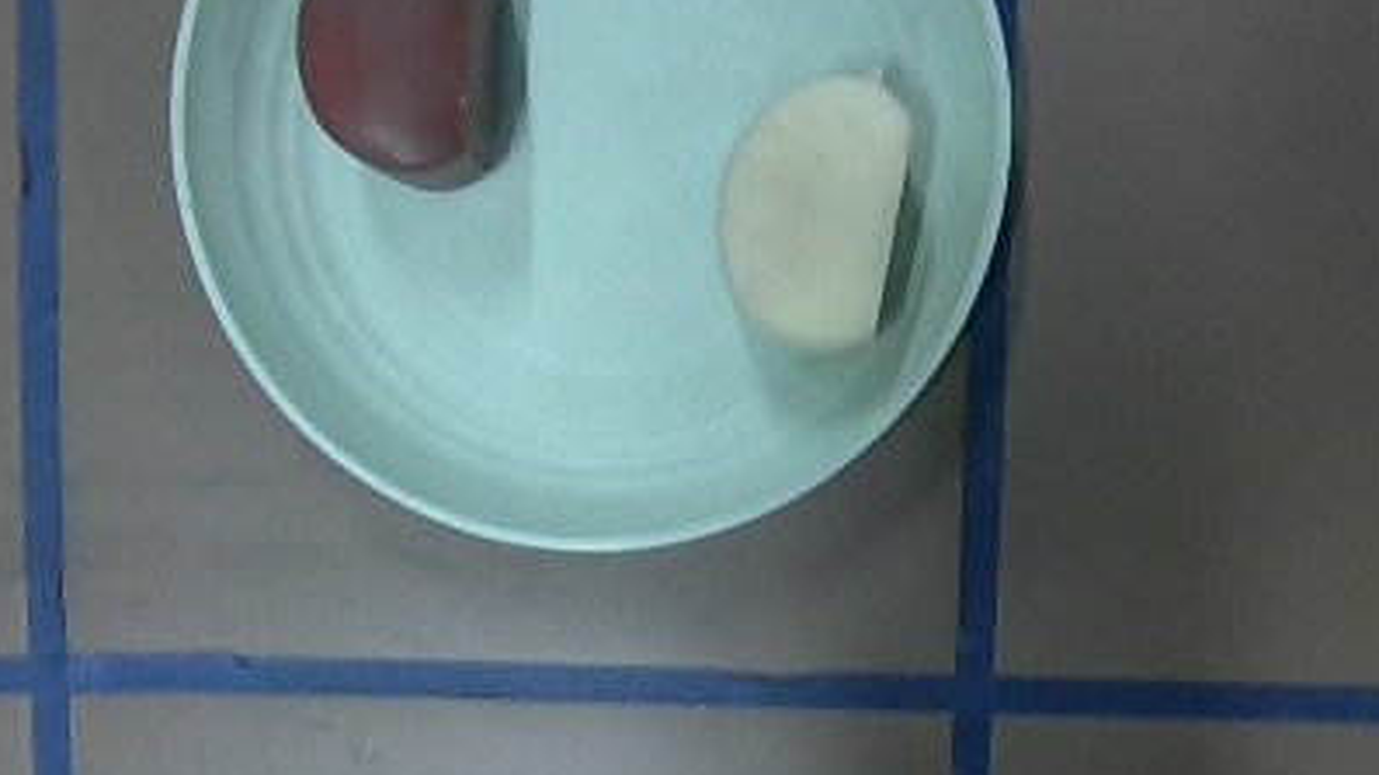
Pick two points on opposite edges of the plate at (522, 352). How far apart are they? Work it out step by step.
True size ≈ 20.0 cm
Edges: (171, 142), (1009, 142)
Size in the image = 1009 − 171 = 838 px
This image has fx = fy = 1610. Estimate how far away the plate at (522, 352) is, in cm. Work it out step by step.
Distance from the camera = focal length × true size ÷ size in the image = 1610 × 20.0 ÷ 838 = 38.4 cm
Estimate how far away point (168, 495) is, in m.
0.414
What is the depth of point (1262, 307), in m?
0.407
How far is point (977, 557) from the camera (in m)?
0.413
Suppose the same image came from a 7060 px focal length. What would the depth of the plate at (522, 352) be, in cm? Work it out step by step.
Distance from the camera = focal length × true size ÷ size in the image = 7060 × 20.0 ÷ 838 = 168.5 cm
